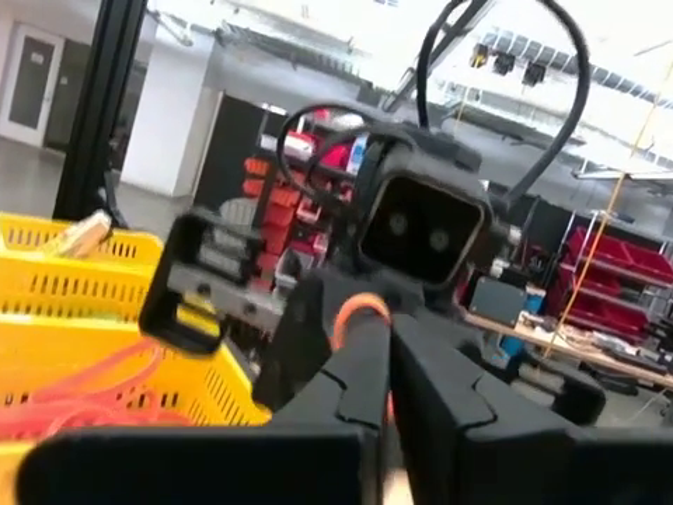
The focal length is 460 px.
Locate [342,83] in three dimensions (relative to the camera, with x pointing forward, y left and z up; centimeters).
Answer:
(471.4, -6.6, 176.4)

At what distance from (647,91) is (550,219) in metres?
1.421

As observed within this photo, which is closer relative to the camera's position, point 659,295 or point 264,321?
point 264,321

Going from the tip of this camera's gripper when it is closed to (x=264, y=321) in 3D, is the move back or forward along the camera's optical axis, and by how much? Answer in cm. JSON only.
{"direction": "forward", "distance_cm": 7.0}

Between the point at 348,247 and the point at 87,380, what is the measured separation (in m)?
0.185

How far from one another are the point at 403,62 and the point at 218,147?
6.370 feet

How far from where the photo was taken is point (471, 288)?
2136 mm

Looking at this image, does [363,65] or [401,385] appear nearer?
[401,385]

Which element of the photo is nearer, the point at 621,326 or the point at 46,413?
the point at 46,413

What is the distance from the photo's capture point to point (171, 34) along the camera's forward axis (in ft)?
15.191

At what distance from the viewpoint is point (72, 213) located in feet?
1.745

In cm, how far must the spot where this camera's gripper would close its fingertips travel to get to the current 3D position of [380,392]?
4.2

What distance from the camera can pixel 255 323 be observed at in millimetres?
182

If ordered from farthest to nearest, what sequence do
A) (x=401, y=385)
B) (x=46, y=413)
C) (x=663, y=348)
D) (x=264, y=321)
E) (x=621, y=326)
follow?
(x=621, y=326) > (x=663, y=348) > (x=46, y=413) > (x=264, y=321) > (x=401, y=385)

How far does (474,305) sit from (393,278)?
6.774 ft

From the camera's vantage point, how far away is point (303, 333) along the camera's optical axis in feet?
0.540

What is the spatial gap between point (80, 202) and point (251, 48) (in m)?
4.625

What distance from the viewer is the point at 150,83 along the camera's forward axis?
4.691 meters

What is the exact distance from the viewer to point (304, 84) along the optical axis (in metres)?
4.707

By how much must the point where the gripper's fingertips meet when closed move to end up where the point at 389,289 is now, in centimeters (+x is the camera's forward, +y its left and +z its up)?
(7.1, -0.9, 0.4)

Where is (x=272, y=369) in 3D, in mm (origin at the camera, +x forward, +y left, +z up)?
(168, 24, -44)

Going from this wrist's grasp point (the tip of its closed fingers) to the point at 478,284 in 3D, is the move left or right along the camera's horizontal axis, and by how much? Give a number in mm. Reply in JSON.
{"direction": "right", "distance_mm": 662}

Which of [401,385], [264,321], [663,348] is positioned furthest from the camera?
[663,348]

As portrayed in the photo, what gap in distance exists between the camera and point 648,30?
3.245 meters

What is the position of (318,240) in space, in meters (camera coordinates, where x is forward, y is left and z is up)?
(2.307, 0.089, 0.060)

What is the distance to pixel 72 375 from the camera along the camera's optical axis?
263 mm

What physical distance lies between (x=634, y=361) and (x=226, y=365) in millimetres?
2529
